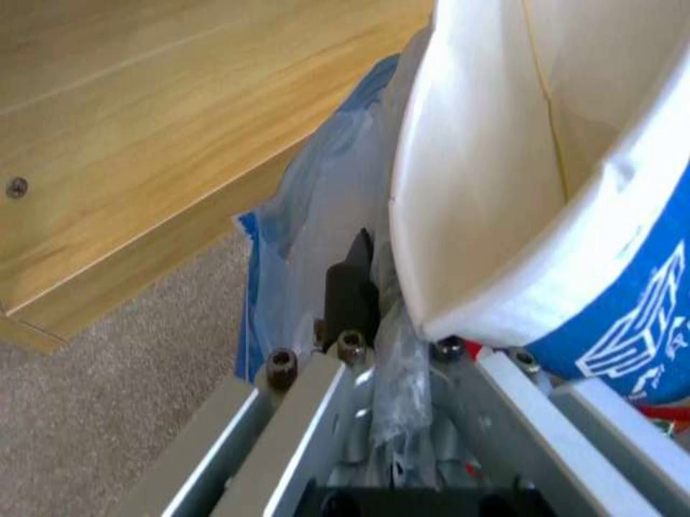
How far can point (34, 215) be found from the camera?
0.895 feet

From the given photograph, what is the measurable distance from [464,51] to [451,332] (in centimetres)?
7.3

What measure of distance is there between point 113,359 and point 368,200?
314 millimetres

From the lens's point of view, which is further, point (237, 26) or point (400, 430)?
point (237, 26)

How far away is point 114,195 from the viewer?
0.29m

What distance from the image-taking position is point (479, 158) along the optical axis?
0.12 m

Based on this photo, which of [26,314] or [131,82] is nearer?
[26,314]

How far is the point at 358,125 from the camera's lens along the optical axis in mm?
153

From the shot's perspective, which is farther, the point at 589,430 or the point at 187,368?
the point at 187,368

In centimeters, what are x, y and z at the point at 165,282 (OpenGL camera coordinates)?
(-18.4, -1.8, -36.3)

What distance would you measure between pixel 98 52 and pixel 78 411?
9.92 inches

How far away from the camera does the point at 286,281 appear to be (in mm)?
158

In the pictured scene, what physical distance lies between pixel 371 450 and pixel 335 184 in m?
0.09

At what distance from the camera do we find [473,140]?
120mm

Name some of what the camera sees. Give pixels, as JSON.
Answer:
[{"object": "blue-white paper cup", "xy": [574, 216]}]

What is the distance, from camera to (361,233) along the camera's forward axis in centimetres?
13.3

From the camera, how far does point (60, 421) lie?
0.31 m

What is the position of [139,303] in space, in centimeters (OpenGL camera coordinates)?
(-20.6, -3.3, -35.2)
